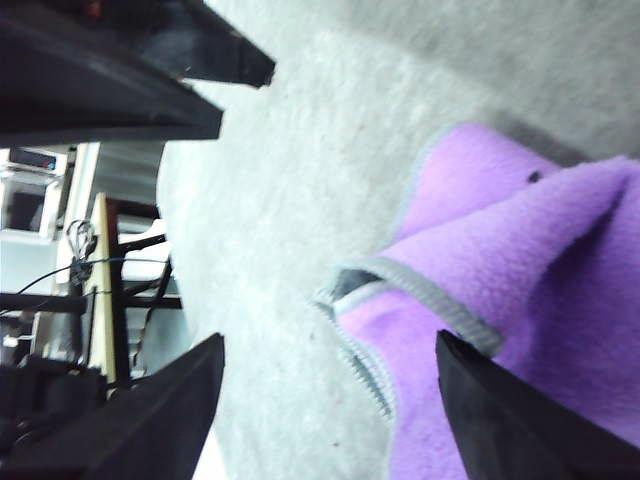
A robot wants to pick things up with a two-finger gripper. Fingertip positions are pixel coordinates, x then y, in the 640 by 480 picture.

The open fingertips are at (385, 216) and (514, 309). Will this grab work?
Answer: No

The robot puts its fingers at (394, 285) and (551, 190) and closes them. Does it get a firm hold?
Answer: No

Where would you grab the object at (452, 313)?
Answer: [[456, 214], [525, 394]]

